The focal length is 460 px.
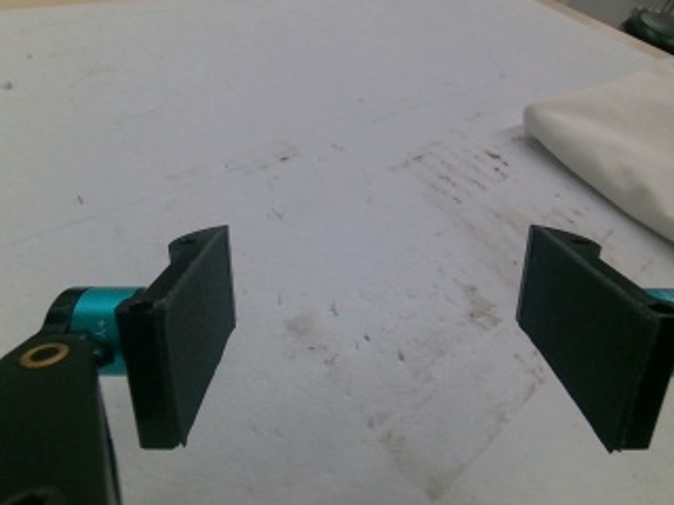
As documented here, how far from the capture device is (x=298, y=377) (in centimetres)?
15.4

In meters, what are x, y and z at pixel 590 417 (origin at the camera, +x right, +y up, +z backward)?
(0.046, -0.030, -0.082)

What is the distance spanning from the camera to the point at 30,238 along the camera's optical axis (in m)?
0.174

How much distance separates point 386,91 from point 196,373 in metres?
0.260

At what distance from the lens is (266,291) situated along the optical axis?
176mm

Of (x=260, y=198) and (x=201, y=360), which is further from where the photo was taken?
(x=260, y=198)

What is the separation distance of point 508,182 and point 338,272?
125 mm

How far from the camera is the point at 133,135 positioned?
227 mm

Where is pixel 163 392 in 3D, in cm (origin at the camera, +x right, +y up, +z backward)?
(-2.8, -2.2, -7.3)

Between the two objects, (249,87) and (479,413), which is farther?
(249,87)

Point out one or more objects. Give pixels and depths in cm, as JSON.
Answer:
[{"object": "cloth", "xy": [672, 158], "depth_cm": 27.1}]

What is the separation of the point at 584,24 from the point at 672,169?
1.000 ft

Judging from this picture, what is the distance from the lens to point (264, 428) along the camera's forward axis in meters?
0.141

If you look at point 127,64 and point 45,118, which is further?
point 127,64

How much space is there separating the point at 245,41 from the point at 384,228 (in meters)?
0.192

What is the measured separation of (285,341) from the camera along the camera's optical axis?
0.163 metres

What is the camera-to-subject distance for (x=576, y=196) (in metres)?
0.256

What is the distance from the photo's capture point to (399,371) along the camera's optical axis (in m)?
0.162
